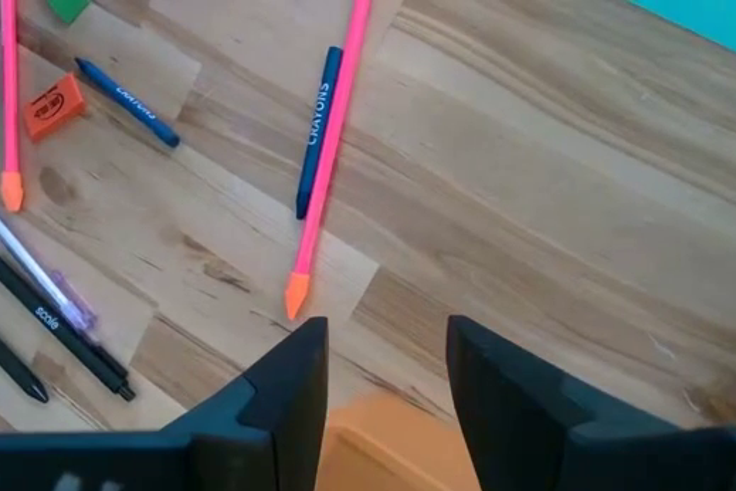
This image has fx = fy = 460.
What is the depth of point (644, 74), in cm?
20.3
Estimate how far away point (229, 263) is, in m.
0.260
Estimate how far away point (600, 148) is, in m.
0.208
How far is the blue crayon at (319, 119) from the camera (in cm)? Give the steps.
Real span ≈ 9.0 cm
Opposite edges: (297, 217), (336, 47)
Span in the image = √((336 − 297)² + (217 − 47)²) = 174 px
Distance = focal length × real span / span in the image = 460 × 9.0 / 174 = 23.8 cm
